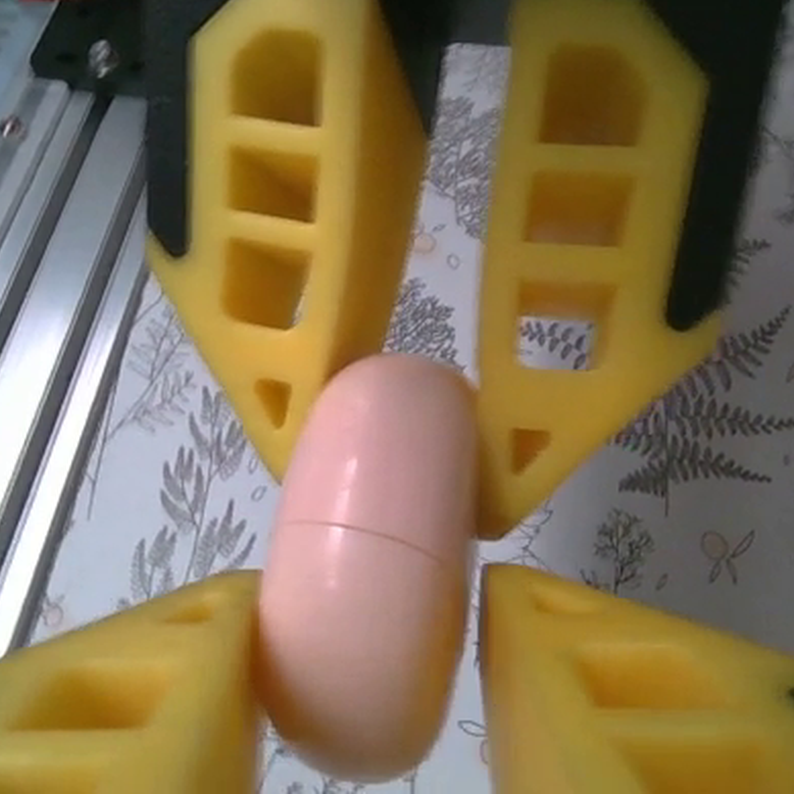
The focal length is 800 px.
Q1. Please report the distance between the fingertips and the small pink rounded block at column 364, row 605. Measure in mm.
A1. approx. 21 millimetres

